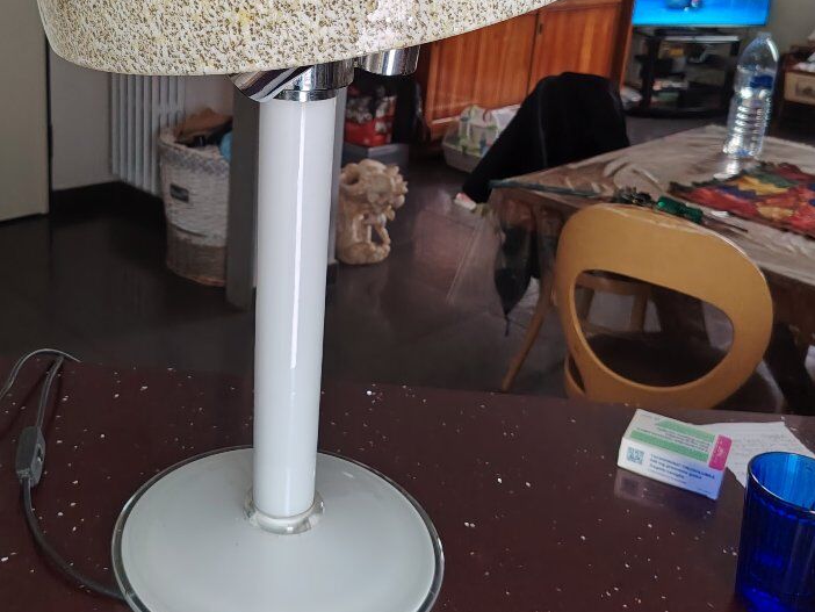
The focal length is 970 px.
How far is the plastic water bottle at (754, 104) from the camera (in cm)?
238.6
